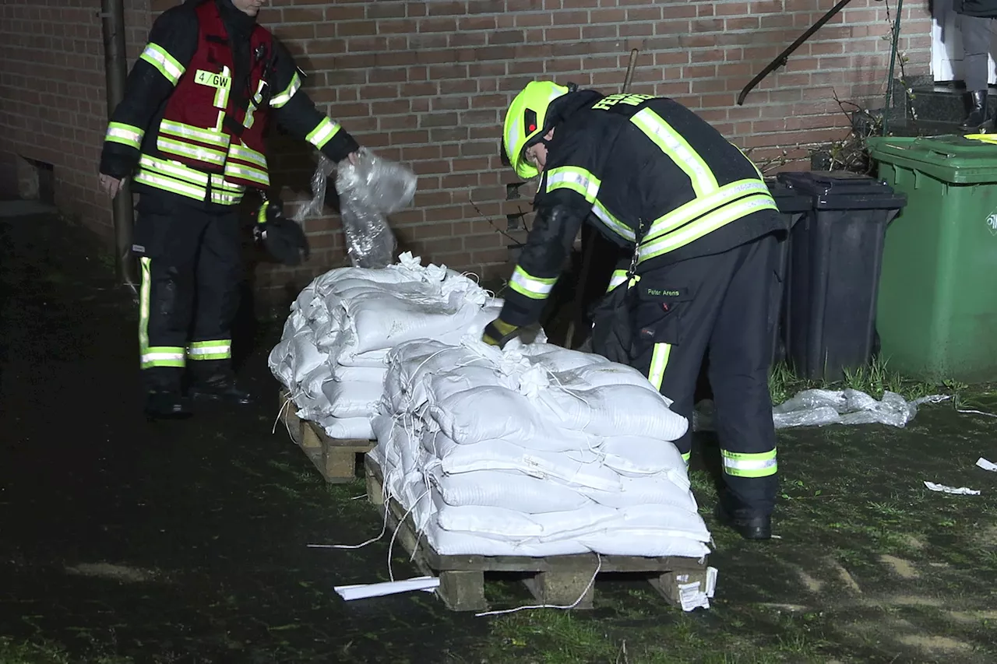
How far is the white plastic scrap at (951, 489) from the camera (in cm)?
527.0
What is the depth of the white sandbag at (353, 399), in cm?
511.7
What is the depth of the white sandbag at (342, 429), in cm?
514.5
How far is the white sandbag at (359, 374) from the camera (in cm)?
517.2
